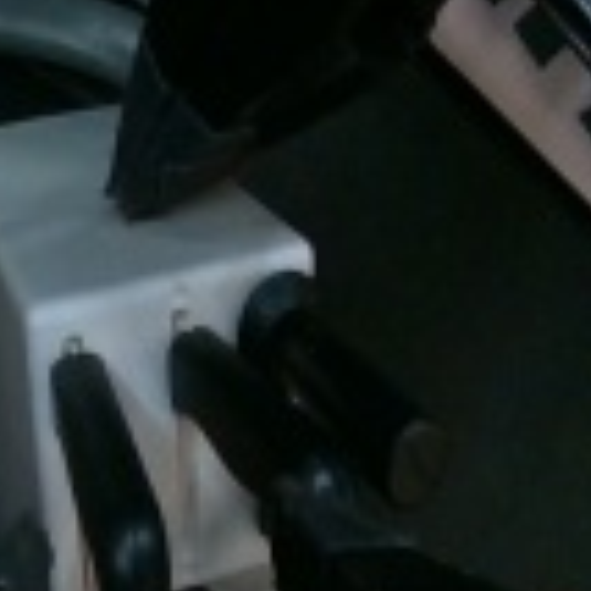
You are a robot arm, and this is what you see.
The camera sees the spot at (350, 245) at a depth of 37.6 centimeters.
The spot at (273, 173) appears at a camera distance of 36.8 centimeters.
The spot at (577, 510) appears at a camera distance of 39.5 centimeters.
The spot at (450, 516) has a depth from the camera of 37.0 centimeters.
